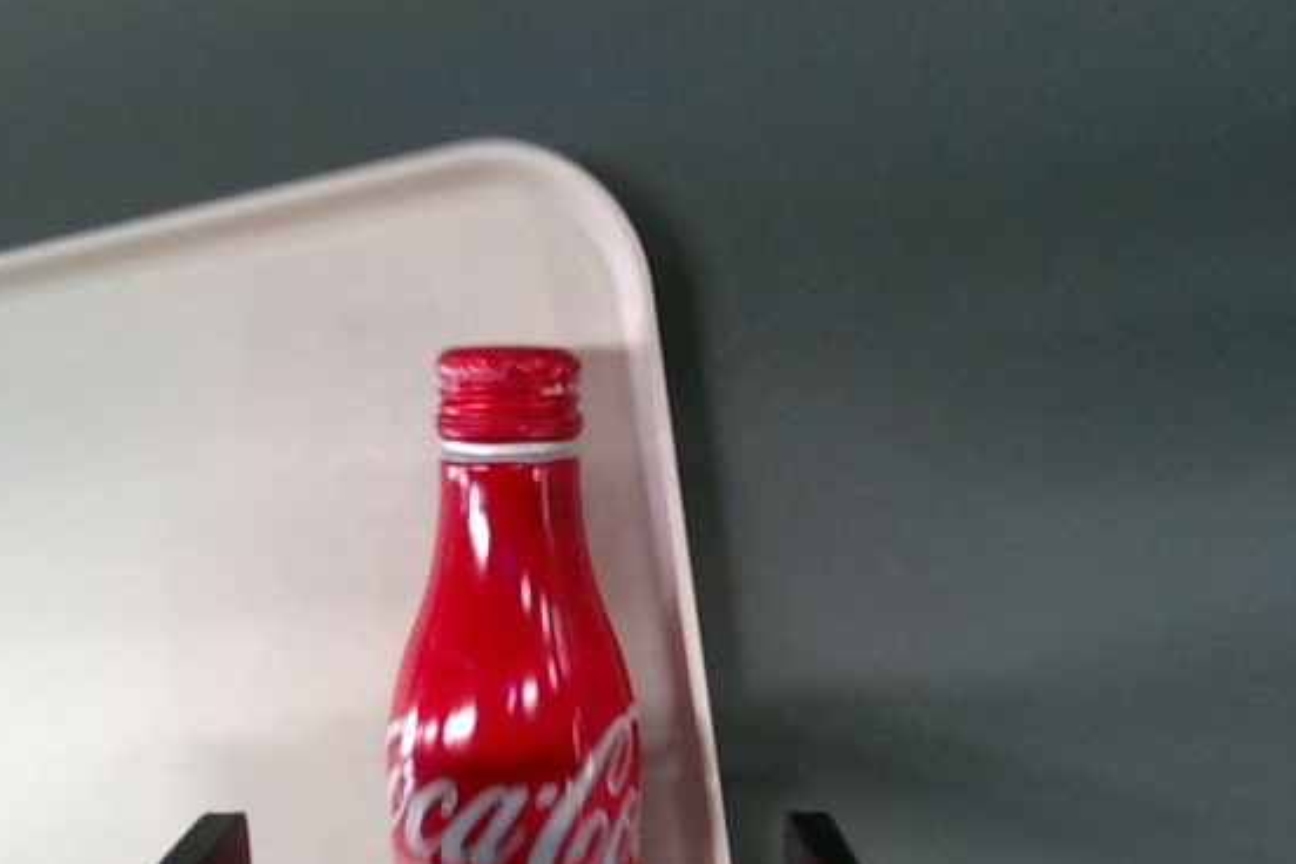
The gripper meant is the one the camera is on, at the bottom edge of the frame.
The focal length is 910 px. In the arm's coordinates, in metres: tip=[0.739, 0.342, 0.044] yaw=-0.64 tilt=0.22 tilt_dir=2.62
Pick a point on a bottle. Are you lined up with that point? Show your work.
Bottle: pixel (515, 719)
Where the gripper would land: (528, 796)
Gap right in the picture ≈ -0.002 m
Gap up in the picture ≈ 0.014 m
Picture right, in the arm's axes = (cos(yaw), sin(yaw)) = (cos(-0.64), sin(-0.64)) = (0.802, -0.597)
Picture up, in the arm's axes = (-sin(yaw), cos(yaw)) = (0.597, 0.802)
Move = gap right * picture right + gap up * picture up = -0.002 * (0.802, -0.597) + 0.014 * (0.597, 0.802) = (0.007, 0.012) m
Goal = tip + move = (0.739, 0.342) + (0.007, 0.012) = (0.746, 0.354) m
Length of the move = sqrt(0.007^2 + 0.012^2) = 0.014 m
Lined up (within 0.02 m)? 0.014 < 0.02, so yes
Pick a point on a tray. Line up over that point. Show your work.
Tray: pixel (118, 466)
Where the gripper would land: (528, 796)
Gap right in the picture ≈ -0.123 m
Gap up in the picture ≈ 0.057 m
Picture right, in the arm's axes = (cos(yaw), sin(yaw)) = (cos(-0.64), sin(-0.64)) = (0.802, -0.597)
Picture up, in the arm's axes = (-sin(yaw), cos(yaw)) = (0.597, 0.802)
Move = gap right * picture right + gap up * picture up = -0.123 * (0.802, -0.597) + 0.057 * (0.597, 0.802) = (-0.065, 0.119) m
Goal = tip + move = (0.739, 0.342) + (-0.065, 0.119) = (0.674, 0.461) m
Length of the move = sqrt((-0.065)^2 + 0.119^2) = 0.136 m
Lined up before the move (within 0.02 m)? 0.136 >= 0.02, so no
